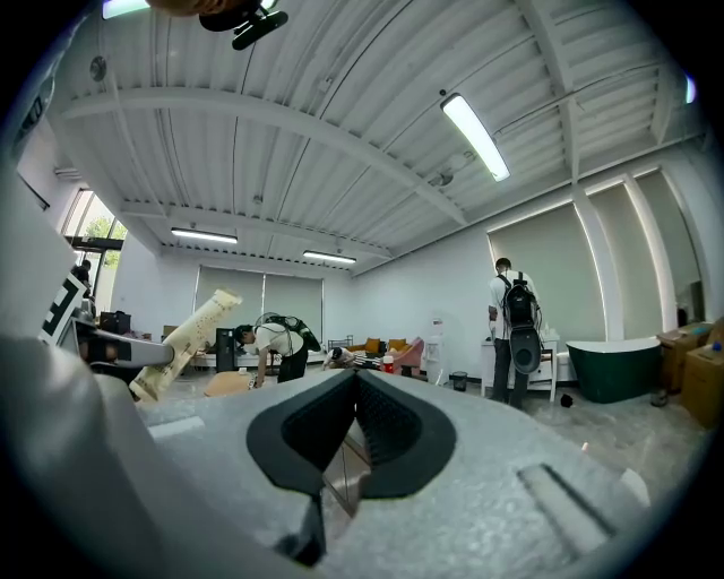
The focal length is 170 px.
**Question:** Measured from the camera, is the point at 333,270 farther than the point at 243,287? Return a boolean.
**Answer:** true

**Question:** is the camera less than 200 centimetres away from the point at 327,277
Return a boolean.
**Answer:** false

**Question:** Judging from the image, how far is the point at 333,270 from the point at 453,259? A rough figure will do. Spell it out.
**Answer:** three hundred forty-one centimetres

**Question:** how far away is the point at 342,199 from the camera in this shot
A rough figure will do. Spell it out.
**Answer:** two hundred thirty centimetres

**Question:** Of the point at 430,187 and the point at 453,259, which is a longer way from the camera?
**Answer:** the point at 453,259

**Question:** How far back from the lens is the point at 258,337? A rough figure will do. Spell it out.
**Answer:** one hundred sixty-three centimetres

**Question:** Could you tell me how far apart the point at 342,199 and the point at 258,337 really are? A rough figure will do. Spell it out.
**Answer:** two hundred seven centimetres

